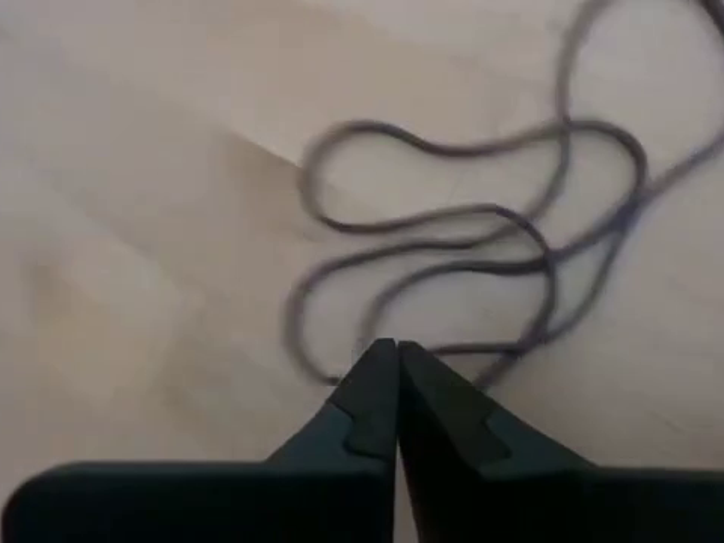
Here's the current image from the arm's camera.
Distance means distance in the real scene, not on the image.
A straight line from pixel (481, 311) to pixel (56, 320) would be 13.3 cm long.
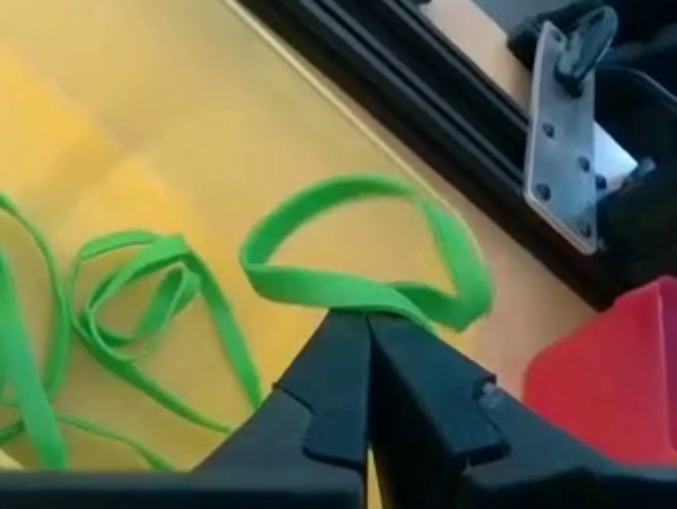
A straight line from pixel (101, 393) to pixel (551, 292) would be 23.2 cm long.
